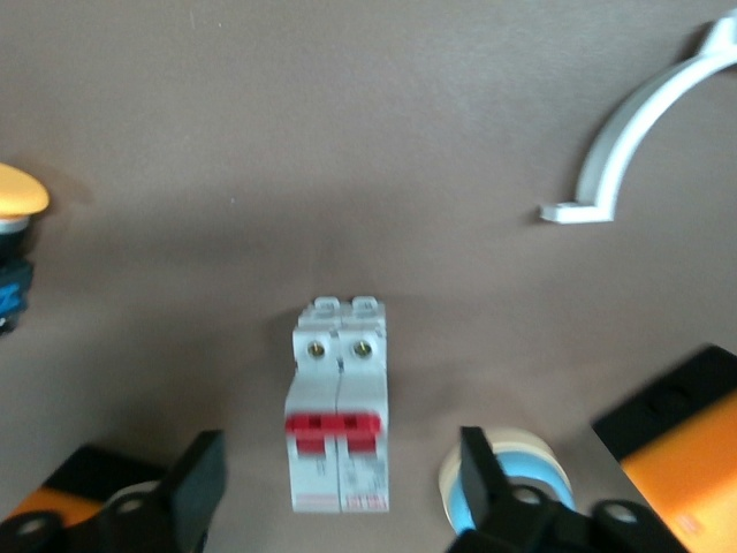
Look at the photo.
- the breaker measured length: 87 mm.
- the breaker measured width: 35 mm.
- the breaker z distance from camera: 153 mm.
